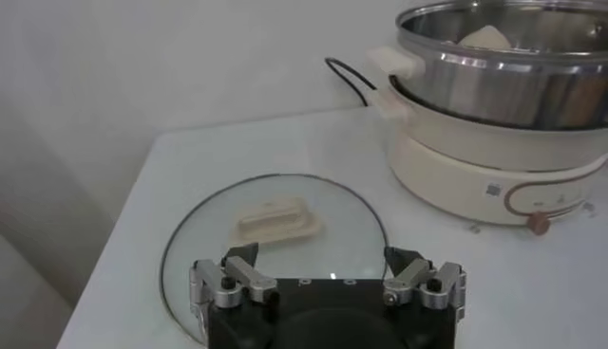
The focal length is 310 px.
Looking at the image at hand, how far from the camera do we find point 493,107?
0.32 metres

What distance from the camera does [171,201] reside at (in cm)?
48.9

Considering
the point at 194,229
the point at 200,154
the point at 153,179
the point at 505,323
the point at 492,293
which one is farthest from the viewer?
the point at 200,154

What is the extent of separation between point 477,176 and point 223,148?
431mm

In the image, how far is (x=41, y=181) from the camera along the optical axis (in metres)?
0.70

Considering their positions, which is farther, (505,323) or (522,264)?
(522,264)

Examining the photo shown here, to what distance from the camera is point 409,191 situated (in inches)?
18.55

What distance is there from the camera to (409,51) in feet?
1.20

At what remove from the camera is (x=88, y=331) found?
335 millimetres

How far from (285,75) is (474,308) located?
1.671 feet

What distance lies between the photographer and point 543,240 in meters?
0.38

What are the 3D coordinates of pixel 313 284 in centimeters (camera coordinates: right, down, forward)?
(0.4, 5.6, 16.0)

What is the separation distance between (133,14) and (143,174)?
280mm

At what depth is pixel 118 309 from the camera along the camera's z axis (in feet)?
1.16

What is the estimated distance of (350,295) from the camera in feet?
0.50

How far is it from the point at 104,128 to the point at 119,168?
0.10 metres

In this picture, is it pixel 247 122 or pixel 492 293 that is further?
pixel 247 122

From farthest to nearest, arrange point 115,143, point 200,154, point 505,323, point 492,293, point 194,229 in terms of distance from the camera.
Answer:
point 115,143 > point 200,154 > point 194,229 > point 492,293 > point 505,323

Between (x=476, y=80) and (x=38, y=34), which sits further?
(x=38, y=34)

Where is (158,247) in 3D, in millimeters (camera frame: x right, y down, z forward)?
(-199, 97, 419)

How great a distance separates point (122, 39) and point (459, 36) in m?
0.58

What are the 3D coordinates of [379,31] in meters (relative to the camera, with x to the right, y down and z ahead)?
(0.143, -0.279, 0.602)

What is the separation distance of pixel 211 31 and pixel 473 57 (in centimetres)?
45.6
